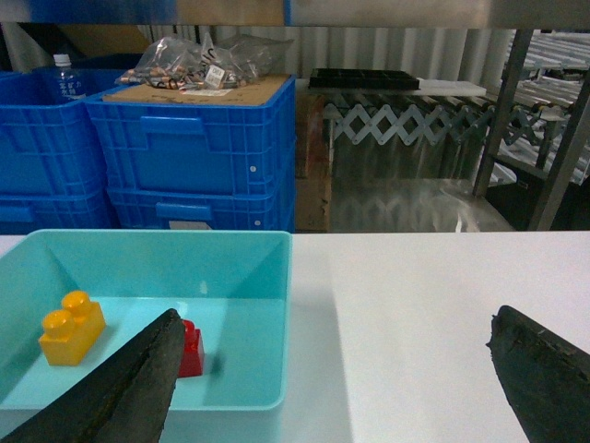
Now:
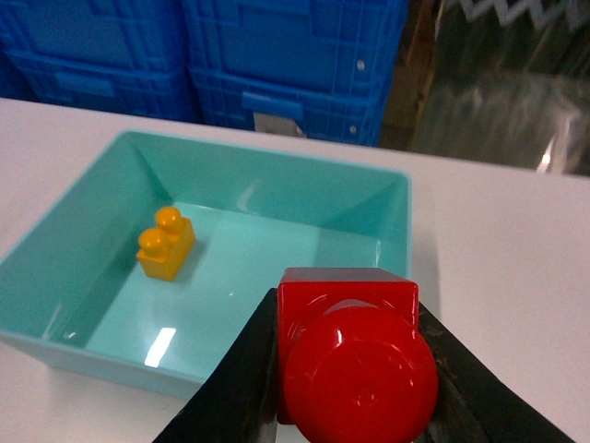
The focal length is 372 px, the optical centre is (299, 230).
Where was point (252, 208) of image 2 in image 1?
[163, 291]
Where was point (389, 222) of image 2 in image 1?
[283, 279]
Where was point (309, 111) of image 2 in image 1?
[217, 212]
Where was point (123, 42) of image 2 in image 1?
[44, 173]
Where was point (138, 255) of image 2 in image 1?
[41, 339]
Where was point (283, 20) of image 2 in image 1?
[185, 142]
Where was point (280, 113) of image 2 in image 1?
[192, 216]
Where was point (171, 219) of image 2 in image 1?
[79, 302]
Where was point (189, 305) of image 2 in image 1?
hidden
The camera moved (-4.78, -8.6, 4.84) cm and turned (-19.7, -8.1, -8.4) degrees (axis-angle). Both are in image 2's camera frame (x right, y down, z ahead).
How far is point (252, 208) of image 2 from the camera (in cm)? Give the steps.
Match in image 1: (163, 291)
Lens distortion: small
With the camera's turn undone = (163, 291) rotated by (19.7, 8.1, 8.4) degrees = (221, 146)
Disparity in y = 146 − 208 = -62 px
Pixels from centre = 146 − 230 = -84 px
Depth = (focal length × move down − pixels from centre × move ahead) ÷ disparity = (372 × (-8.6) − (-84) × 4.84) ÷ (-62) = (-3199.2 − (-406.56)) ÷ (-62) = -2792.64 ÷ (-62) = 45.0 cm
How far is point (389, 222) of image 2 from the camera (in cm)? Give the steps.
Match in image 1: (283, 279)
Lens distortion: small
With the camera's turn undone = (283, 279) rotated by (19.7, 8.1, 8.4) degrees = (339, 151)
Disparity in y = 151 − 222 = -71 px
Pixels from centre = 151 − 230 = -79 px
Depth = (focal length × move down − pixels from centre × move ahead) ÷ disparity = (372 × (-8.6) − (-79) × 4.84) ÷ (-71) = (-3199.2 − (-382.36)) ÷ (-71) = -2816.84 ÷ (-71) = 39.7 cm
